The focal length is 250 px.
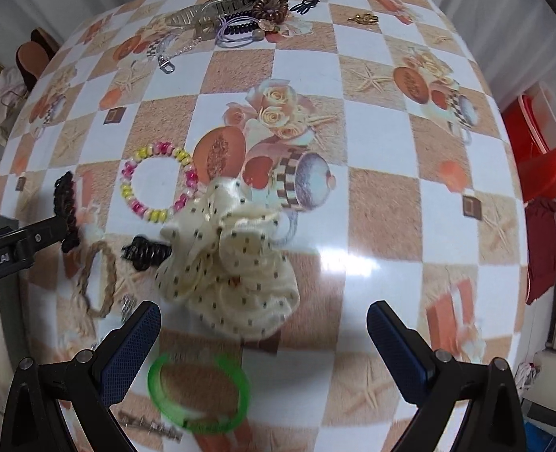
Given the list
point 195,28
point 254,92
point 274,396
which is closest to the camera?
point 274,396

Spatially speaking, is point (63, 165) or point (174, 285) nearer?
point (174, 285)

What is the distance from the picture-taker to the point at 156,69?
0.202 m

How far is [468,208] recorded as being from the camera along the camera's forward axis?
16.6 cm

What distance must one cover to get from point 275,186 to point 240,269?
0.067 metres

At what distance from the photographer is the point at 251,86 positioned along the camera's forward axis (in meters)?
0.191

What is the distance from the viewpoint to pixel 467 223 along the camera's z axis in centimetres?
16.4

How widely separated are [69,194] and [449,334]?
361mm

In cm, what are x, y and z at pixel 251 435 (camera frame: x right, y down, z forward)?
(-1.7, 16.2, 13.7)

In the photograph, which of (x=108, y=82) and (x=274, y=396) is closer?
(x=274, y=396)

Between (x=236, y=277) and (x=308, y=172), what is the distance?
0.089 meters

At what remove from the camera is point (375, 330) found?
0.334 ft

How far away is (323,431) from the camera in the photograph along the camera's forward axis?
13.7cm

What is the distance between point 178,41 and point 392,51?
0.247m

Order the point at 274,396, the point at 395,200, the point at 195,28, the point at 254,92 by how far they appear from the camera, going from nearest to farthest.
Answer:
the point at 274,396, the point at 395,200, the point at 254,92, the point at 195,28

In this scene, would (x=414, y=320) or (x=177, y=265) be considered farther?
(x=414, y=320)

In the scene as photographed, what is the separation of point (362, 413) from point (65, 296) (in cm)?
27.8

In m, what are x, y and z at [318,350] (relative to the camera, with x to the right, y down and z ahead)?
(0.029, 0.085, 0.151)

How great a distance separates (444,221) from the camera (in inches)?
6.50

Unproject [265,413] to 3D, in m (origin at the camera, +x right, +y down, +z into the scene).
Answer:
(-0.007, 0.137, 0.141)

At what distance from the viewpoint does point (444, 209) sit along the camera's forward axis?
167mm

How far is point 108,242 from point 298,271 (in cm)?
15.4

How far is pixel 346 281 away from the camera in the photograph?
0.522ft
